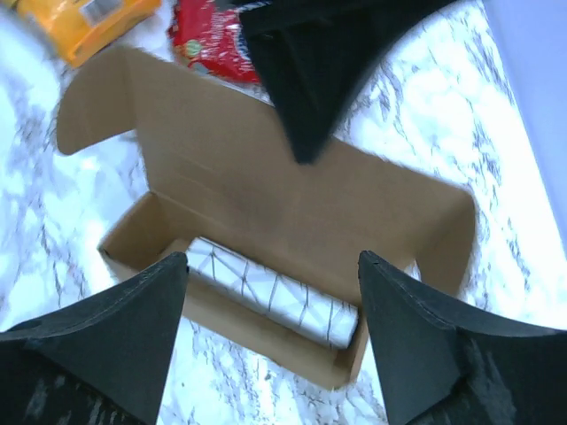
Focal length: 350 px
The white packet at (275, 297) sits 30.3 centimetres from the camera.
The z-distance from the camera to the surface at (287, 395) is 36.5 centimetres.
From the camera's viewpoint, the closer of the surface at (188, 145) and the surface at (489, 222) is the surface at (188, 145).
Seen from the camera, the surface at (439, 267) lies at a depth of 21.0 centimetres.
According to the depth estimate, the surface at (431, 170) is 46.4 centimetres from the camera.
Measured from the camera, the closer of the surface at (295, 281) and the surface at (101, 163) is the surface at (295, 281).
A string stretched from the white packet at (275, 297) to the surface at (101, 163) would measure 24.7 centimetres.
